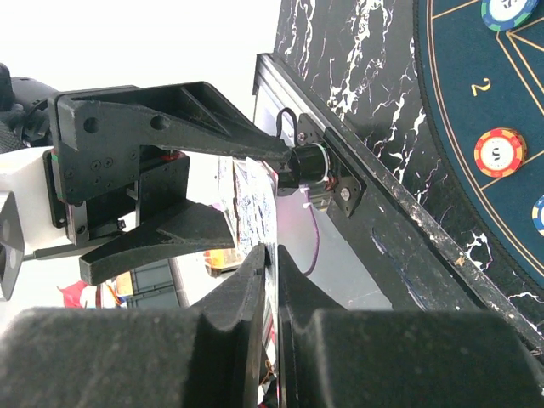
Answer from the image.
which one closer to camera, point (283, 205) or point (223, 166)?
point (223, 166)
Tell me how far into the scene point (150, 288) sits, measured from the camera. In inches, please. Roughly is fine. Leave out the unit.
96
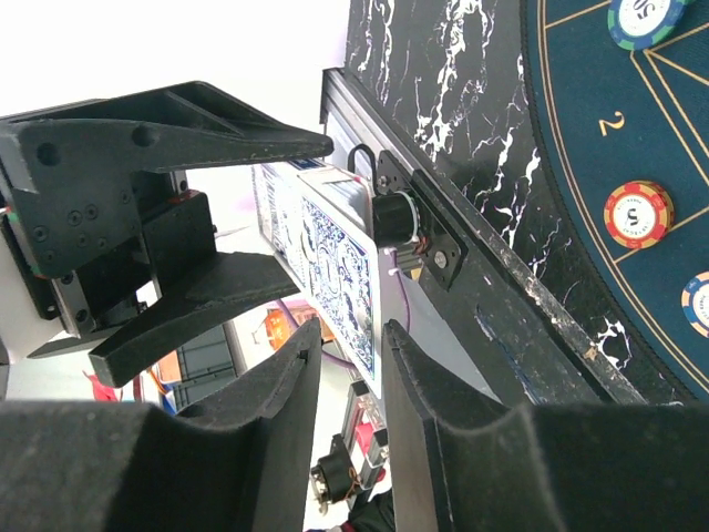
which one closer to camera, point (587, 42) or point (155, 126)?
point (155, 126)
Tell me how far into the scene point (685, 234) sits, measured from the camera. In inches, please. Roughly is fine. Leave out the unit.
10
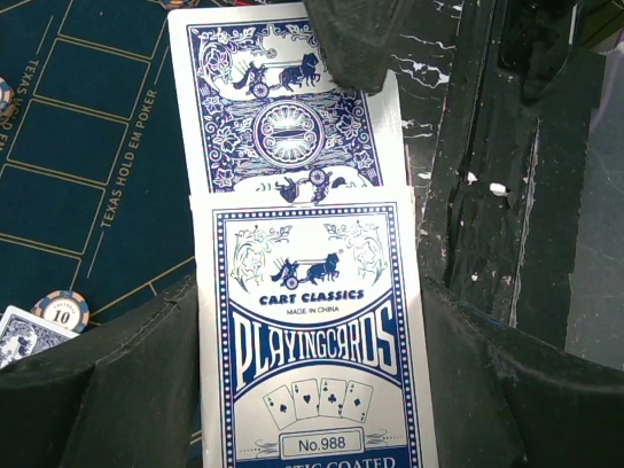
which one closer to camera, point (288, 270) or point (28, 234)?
point (288, 270)
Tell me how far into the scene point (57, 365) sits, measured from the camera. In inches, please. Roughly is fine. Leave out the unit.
3
